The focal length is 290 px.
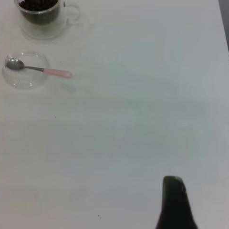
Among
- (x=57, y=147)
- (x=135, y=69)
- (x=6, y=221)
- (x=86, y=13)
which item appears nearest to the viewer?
(x=6, y=221)

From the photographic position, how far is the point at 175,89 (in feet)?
1.811

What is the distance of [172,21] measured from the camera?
2.096ft

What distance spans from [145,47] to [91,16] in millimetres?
141

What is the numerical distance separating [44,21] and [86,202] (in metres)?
0.350

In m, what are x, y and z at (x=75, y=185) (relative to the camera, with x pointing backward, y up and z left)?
(-0.458, -0.111, 0.062)

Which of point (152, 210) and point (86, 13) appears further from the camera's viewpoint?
point (86, 13)

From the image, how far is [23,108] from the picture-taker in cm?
52.2

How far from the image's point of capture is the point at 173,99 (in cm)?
54.1

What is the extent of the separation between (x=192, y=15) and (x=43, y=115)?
1.296 ft

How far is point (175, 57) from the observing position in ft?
1.937

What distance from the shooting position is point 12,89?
1.769 ft

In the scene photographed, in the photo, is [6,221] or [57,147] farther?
[57,147]

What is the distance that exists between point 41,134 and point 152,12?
0.367m

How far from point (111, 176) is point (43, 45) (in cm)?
30.4

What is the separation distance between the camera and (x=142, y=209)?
44.3 centimetres

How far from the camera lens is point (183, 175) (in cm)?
47.1

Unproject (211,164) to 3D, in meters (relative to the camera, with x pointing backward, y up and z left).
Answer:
(-0.482, -0.083, -0.162)

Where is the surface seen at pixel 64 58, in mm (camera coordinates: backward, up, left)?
(-579, 111, 98)

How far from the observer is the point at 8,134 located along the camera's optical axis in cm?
49.6

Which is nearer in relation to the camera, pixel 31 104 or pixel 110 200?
pixel 110 200

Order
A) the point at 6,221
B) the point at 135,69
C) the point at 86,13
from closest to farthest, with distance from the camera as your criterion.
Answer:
the point at 6,221
the point at 135,69
the point at 86,13

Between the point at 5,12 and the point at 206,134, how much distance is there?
1.589 ft
